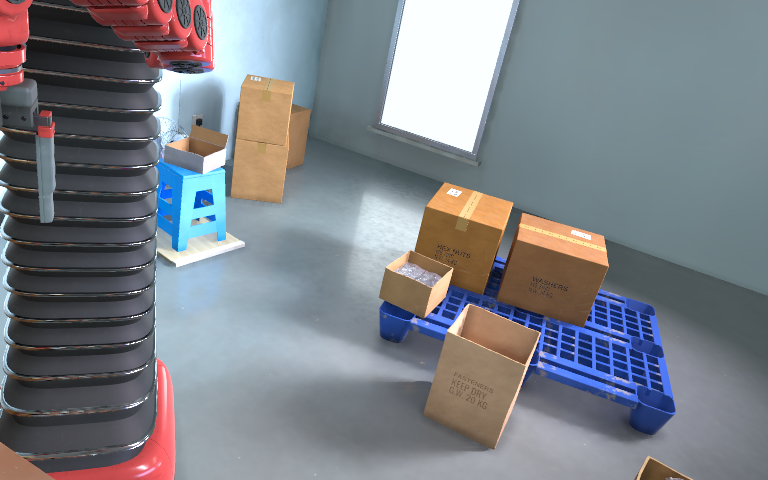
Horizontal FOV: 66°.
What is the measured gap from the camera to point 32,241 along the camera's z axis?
131.6 centimetres

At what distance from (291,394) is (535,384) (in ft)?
3.316

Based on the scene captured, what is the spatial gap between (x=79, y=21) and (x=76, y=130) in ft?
0.726

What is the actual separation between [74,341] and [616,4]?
352.5 cm

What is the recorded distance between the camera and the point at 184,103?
3.464m

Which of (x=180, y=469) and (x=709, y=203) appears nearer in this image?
(x=180, y=469)

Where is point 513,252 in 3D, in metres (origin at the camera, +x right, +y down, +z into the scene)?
(0.570, 0.055, 2.596)

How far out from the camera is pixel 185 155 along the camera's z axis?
2698 mm

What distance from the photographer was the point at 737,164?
3.610m

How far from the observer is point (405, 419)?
209.2 cm

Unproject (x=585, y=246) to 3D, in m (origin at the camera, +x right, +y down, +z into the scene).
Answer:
(0.905, 0.029, 2.653)

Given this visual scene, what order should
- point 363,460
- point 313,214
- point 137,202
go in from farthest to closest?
point 313,214, point 363,460, point 137,202

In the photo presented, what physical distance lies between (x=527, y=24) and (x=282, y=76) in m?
1.733

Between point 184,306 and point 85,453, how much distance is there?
3.533 feet

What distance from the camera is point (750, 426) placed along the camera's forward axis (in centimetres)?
246.4

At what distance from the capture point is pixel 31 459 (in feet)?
4.415

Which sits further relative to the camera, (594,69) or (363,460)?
(594,69)

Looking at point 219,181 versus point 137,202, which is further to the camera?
point 219,181

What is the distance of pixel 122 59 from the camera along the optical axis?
1.221 m

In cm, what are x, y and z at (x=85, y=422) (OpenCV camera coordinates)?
(-72.0, 44.0, 142.3)

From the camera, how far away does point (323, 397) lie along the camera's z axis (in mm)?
2110

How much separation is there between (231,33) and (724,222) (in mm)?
3301

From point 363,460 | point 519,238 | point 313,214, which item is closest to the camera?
point 363,460
